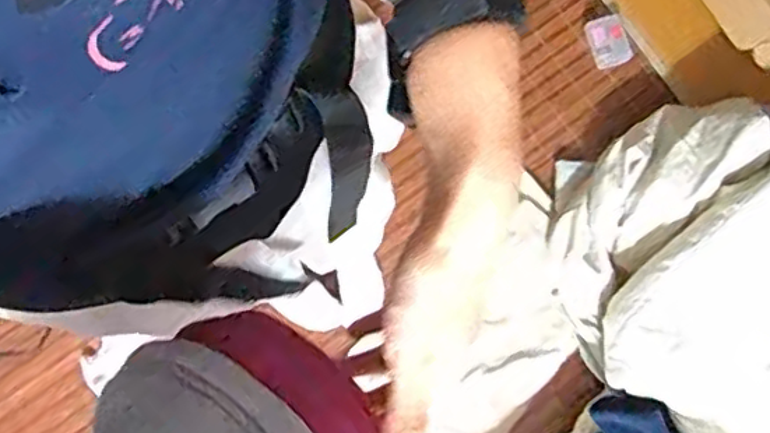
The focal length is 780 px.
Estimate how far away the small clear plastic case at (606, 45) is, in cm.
137.8
